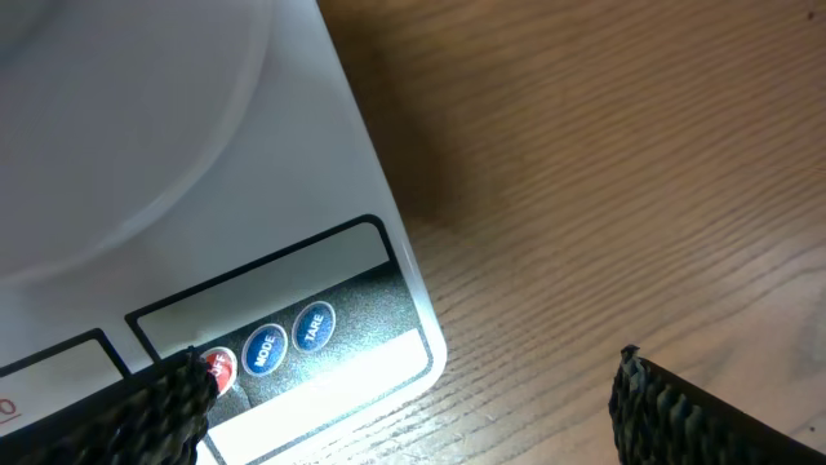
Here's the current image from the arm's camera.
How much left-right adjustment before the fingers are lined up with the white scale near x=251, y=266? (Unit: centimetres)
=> Left by 4.2 centimetres.
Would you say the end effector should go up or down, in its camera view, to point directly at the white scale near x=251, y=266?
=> Up.
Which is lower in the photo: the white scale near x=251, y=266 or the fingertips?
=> The fingertips.
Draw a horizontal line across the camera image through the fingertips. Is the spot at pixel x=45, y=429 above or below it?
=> Below.
